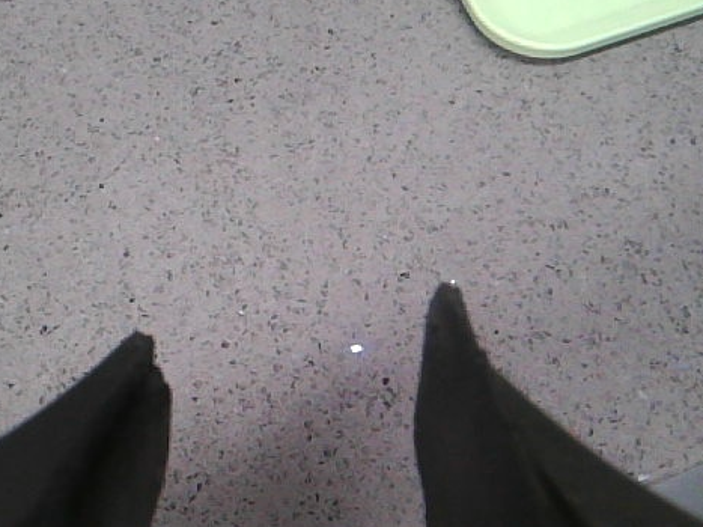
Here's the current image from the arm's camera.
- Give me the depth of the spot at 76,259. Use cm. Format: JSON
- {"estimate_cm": 28.2}
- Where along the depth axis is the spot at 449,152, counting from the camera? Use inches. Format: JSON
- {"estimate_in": 11.9}
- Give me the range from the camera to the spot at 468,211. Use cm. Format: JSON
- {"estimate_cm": 29.2}
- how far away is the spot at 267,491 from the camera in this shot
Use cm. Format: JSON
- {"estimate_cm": 25.1}
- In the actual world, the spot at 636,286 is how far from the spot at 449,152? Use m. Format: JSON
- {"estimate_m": 0.086}
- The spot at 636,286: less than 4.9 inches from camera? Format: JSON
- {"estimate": false}
